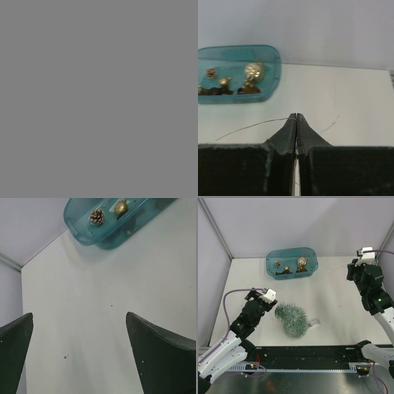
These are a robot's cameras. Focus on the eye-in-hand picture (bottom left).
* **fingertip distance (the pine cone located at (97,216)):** 40.5 cm
